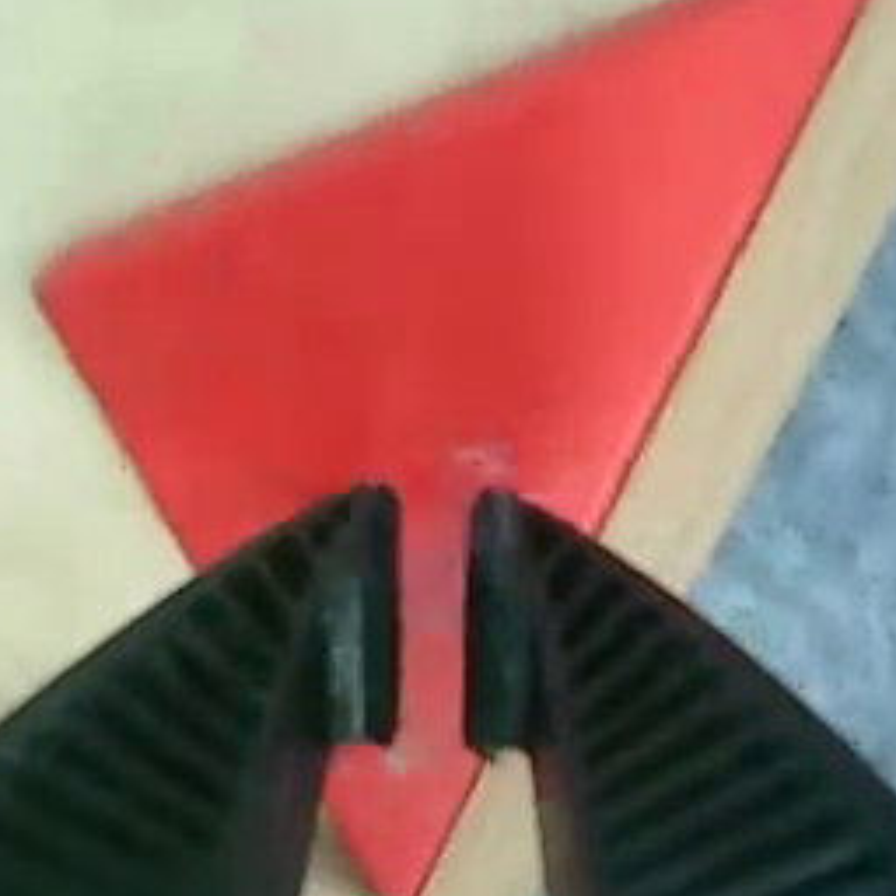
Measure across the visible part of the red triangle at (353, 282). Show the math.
Actual span ≈ 4.0 cm
Opposite edges: (186, 199), (650, 430)
Span in the image = √((650 − 186)² + (430 − 199)²) = 518 px
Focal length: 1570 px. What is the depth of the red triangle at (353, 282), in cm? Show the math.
Distance from the camera = focal length × actual span ÷ span in the image = 1570 × 4.0 ÷ 518 = 12.1 cm
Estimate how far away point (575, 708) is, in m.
0.10
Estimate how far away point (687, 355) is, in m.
0.12
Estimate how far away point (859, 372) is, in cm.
13.2
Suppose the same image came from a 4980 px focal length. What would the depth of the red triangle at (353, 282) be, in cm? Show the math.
Distance from the camera = focal length × actual span ÷ span in the image = 4980 × 4.0 ÷ 518 = 38.5 cm
